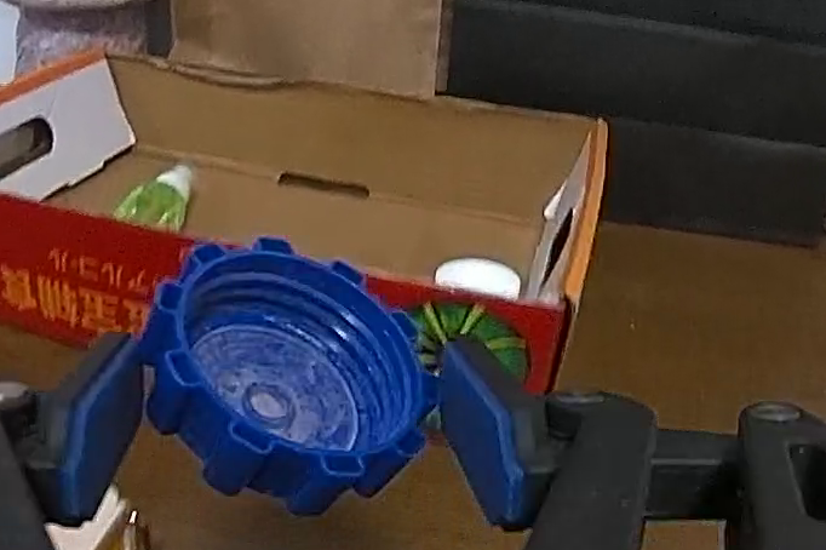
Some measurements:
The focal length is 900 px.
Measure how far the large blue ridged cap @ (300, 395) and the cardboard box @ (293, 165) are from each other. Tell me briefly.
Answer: Best guess: 0.437 metres.
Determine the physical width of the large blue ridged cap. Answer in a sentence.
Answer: I'd say 0.048 metres.
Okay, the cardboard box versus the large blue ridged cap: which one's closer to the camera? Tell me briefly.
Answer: The large blue ridged cap, I think.
